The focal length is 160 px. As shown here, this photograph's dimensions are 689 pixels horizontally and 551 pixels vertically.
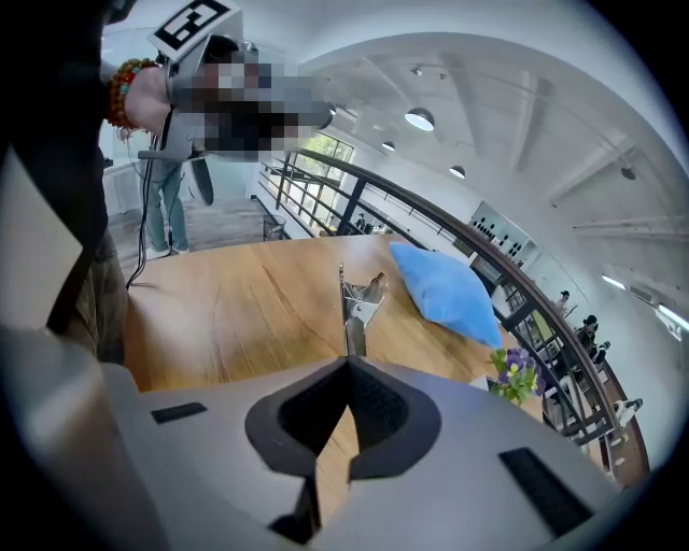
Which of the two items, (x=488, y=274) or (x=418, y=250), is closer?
(x=418, y=250)

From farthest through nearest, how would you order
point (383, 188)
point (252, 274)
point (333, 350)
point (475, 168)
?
point (475, 168)
point (383, 188)
point (252, 274)
point (333, 350)

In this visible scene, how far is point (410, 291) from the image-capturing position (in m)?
0.40

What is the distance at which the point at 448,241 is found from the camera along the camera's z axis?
5.68m

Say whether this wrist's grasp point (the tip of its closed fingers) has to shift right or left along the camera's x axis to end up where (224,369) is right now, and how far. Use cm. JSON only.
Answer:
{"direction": "left", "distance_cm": 14.7}

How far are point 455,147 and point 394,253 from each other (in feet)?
21.07

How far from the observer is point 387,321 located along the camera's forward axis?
0.33m

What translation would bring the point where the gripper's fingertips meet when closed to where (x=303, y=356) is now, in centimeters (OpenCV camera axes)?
(-5.6, 6.1, 11.2)

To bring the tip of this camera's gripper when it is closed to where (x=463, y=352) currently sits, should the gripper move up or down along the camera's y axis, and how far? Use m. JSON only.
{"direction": "down", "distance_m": 0.139}

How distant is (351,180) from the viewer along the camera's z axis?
18.913ft

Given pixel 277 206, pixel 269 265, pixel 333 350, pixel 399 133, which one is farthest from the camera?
pixel 399 133

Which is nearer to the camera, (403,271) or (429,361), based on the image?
(429,361)

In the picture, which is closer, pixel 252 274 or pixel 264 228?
pixel 252 274

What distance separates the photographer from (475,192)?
15.018 ft

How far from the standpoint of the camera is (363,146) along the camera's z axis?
520.0 cm

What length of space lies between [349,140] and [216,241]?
6209 mm

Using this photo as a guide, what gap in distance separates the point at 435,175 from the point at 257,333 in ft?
22.76

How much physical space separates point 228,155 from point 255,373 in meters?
0.26

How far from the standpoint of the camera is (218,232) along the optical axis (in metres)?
1.52

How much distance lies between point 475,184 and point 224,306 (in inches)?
279.70

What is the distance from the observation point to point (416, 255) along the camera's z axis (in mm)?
379

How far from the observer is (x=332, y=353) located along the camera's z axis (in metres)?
0.24

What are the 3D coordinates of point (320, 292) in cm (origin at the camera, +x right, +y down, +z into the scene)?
(-5.3, 2.9, 32.6)

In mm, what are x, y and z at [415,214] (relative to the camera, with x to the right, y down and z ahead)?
(2817, -2609, 6220)

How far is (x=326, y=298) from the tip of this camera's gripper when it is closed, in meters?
0.21

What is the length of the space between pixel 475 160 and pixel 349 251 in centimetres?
649.5

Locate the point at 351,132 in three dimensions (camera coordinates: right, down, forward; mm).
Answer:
(176, -5294, 4819)
